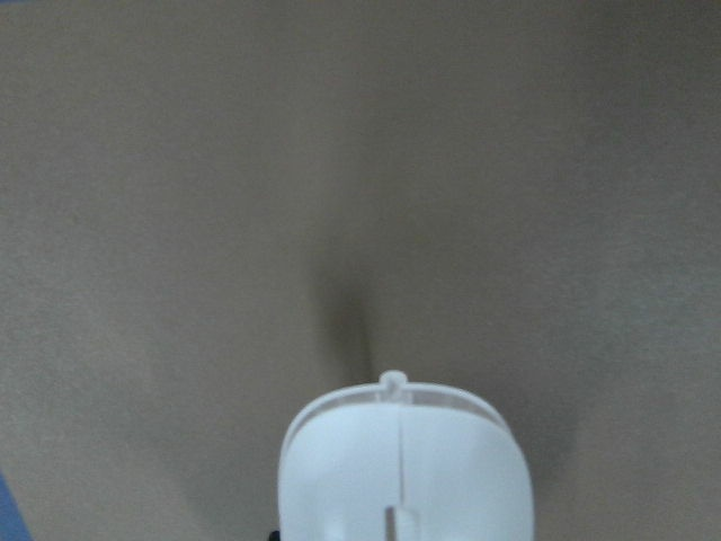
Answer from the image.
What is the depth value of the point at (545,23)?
Around 5.2 inches.
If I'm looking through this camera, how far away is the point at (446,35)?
Around 5.2 inches.
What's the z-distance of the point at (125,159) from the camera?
Around 5.5 inches.
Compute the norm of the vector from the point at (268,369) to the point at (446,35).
Around 4.3 inches.
